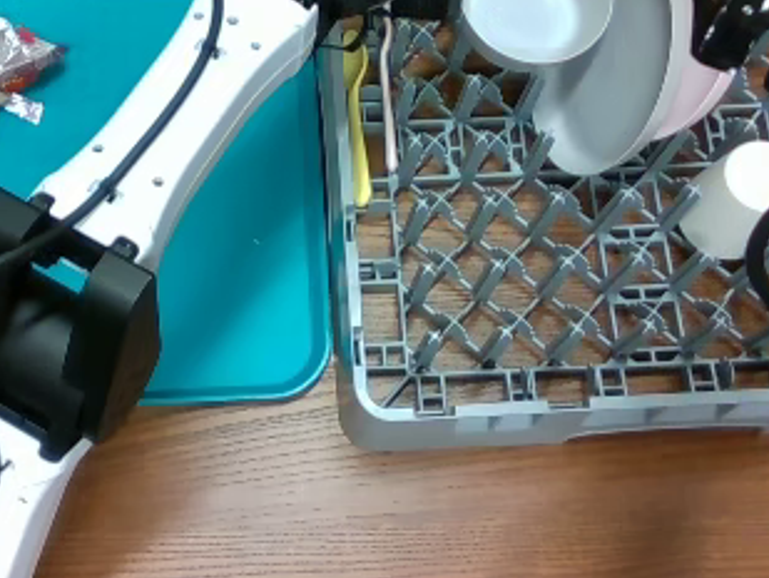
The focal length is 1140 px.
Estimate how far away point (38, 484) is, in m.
0.587
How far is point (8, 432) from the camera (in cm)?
58.0
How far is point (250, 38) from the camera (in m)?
0.574
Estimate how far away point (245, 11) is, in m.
0.580
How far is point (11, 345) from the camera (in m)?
0.559
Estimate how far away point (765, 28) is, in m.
0.432
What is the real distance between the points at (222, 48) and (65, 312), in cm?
15.3
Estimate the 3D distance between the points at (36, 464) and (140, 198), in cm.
15.6
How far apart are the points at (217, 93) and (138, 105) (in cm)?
4.0
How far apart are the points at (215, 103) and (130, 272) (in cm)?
10.0
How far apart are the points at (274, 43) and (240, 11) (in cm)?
2.5
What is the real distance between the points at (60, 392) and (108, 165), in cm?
11.4
